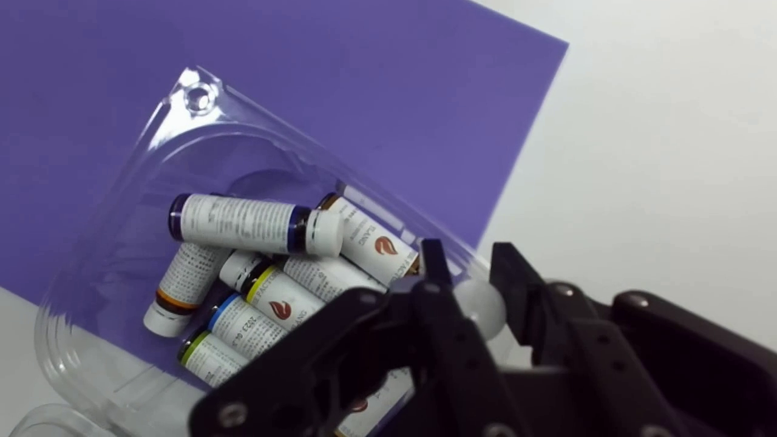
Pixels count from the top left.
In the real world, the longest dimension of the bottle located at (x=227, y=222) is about 8.3cm.
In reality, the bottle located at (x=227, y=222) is 2.4cm wide.
